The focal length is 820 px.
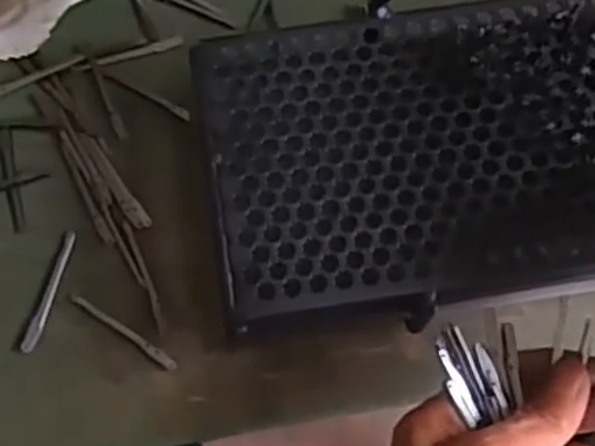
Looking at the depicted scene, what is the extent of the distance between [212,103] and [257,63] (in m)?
0.031

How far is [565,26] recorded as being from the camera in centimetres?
40.1

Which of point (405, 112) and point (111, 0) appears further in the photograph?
point (111, 0)

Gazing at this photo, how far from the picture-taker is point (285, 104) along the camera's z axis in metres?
0.397

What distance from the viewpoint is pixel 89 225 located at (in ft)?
1.468

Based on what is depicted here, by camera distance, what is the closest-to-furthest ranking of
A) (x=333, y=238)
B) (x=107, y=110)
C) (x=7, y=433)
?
(x=333, y=238), (x=7, y=433), (x=107, y=110)

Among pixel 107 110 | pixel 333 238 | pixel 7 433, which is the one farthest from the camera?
pixel 107 110

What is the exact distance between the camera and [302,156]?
390mm

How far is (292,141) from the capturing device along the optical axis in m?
0.392

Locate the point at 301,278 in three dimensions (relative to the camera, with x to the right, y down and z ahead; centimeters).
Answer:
(0.2, 2.5, 36.9)

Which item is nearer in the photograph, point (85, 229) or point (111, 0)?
point (85, 229)

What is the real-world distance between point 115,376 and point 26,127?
15.4 cm

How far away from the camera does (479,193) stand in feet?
1.260

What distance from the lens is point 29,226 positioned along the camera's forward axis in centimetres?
44.9

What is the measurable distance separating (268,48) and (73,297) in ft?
0.551

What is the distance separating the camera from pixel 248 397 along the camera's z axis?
0.423 meters

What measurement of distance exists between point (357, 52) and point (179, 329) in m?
0.170

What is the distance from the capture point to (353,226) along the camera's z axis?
0.377 meters

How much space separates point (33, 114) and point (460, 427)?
29.9cm

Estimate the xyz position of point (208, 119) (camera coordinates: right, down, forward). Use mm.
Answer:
(-43, -50, 395)

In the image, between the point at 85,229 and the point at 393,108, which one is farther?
the point at 85,229

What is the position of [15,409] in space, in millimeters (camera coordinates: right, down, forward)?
(-144, 96, 416)

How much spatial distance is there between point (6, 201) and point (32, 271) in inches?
1.75
